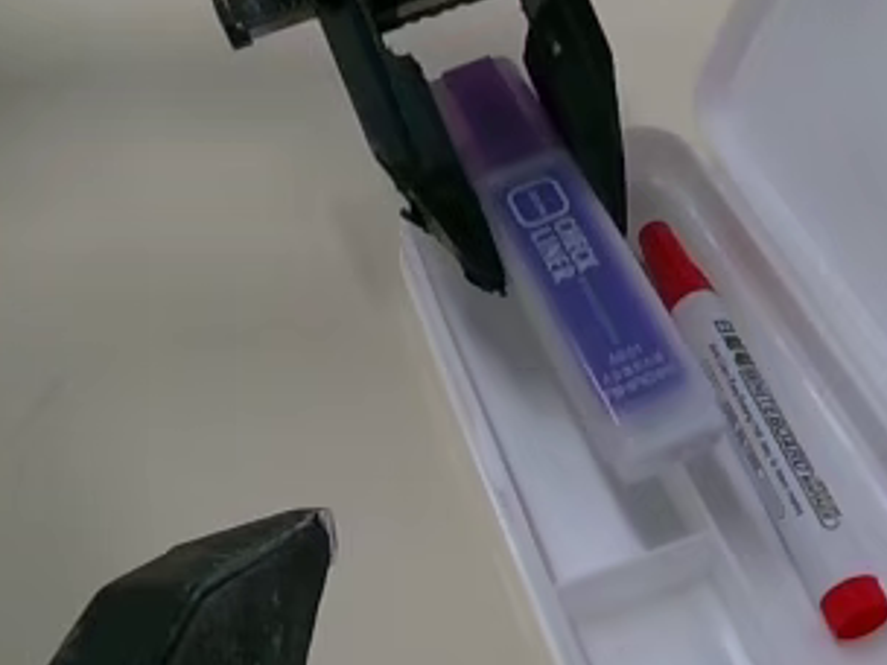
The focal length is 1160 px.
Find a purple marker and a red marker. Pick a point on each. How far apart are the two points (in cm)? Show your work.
Purple marker: pixel (643, 401), depth ~ 23.8 cm
Red marker: pixel (803, 514), depth ~ 25.4 cm
Offset across the image ~ 4.3 cm
Depth offset = 25.4 - 23.8 = 1.6 cm
Distance = sqrt(offset across the image**2 + depth offset**2) = sqrt(4.3**2 + 1.6**2) = 4.6 cm
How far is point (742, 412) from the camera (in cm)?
27.2
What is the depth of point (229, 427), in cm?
28.4
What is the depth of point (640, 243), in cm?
30.9
